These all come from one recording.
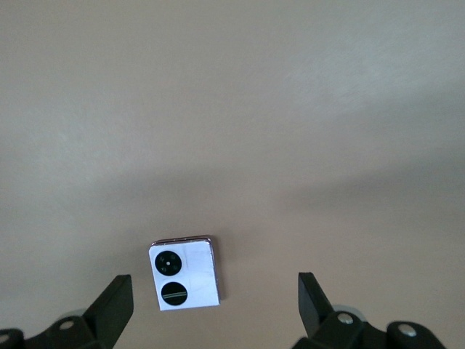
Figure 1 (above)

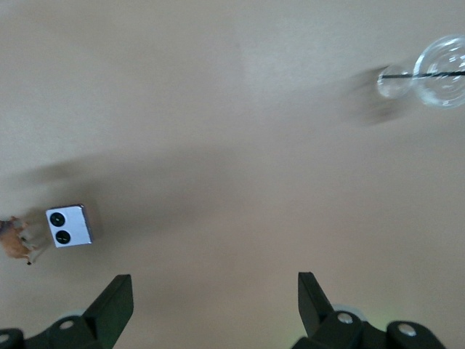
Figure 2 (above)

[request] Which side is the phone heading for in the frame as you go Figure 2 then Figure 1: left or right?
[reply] right
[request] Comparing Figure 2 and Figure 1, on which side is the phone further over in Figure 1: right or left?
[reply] right
